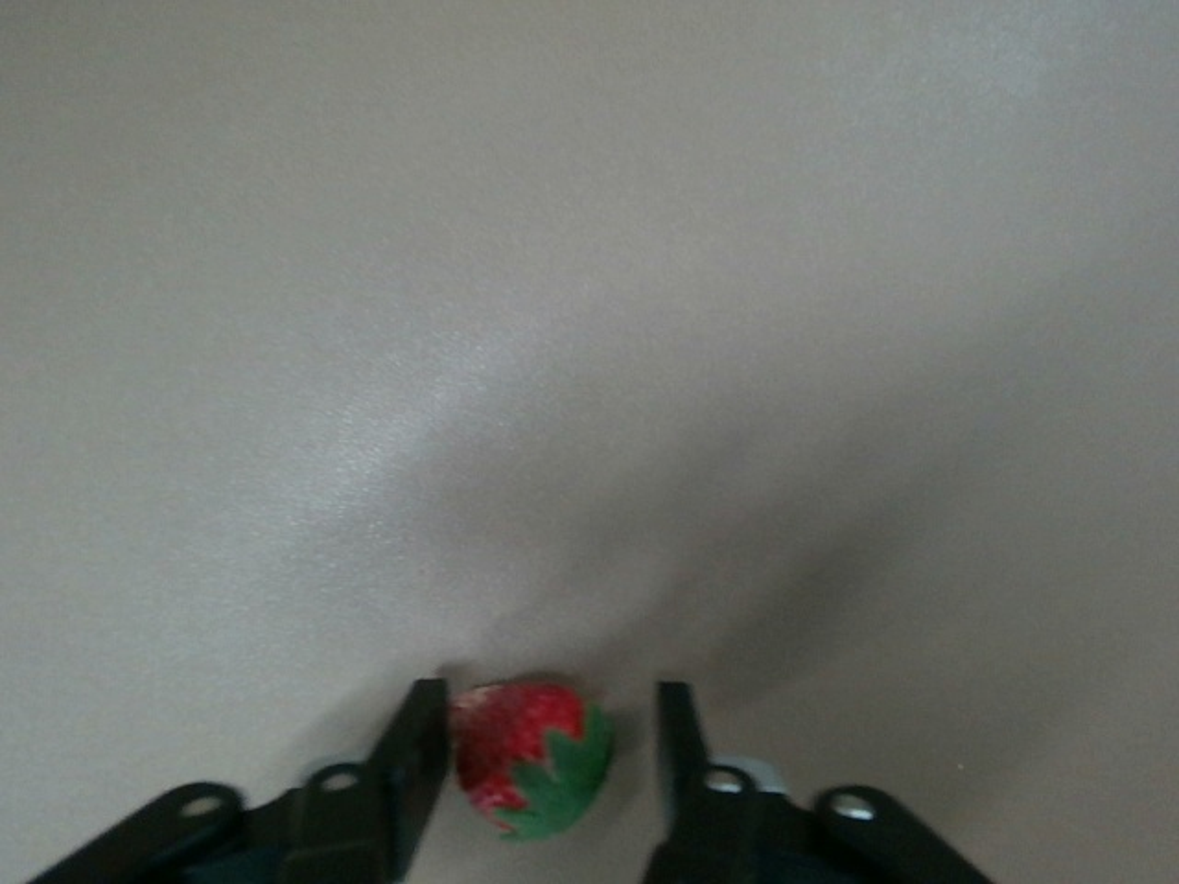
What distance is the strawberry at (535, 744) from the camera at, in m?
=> The distance between the lens and the strawberry at (535, 744) is 0.142 m.
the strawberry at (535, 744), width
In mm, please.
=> The physical width of the strawberry at (535, 744) comes out to 32 mm.
